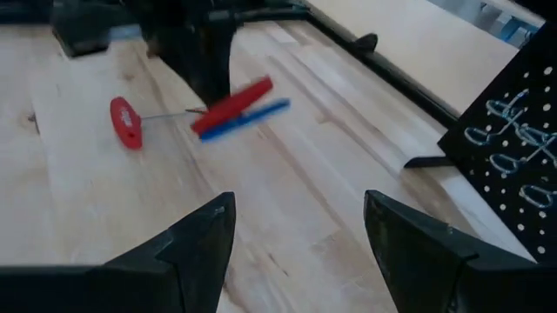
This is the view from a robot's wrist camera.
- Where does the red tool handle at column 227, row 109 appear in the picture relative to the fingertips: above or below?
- above
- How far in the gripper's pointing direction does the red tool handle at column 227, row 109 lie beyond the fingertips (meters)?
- 0.108m
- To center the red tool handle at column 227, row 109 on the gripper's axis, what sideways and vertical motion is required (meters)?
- 0.047m left, 0.013m up
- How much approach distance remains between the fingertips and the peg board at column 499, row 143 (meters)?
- 0.206m
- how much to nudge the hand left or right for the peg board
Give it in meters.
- 0.240m right
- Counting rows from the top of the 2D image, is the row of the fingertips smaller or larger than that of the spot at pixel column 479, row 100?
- larger
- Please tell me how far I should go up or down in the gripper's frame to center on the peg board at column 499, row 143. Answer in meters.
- 0.045m down
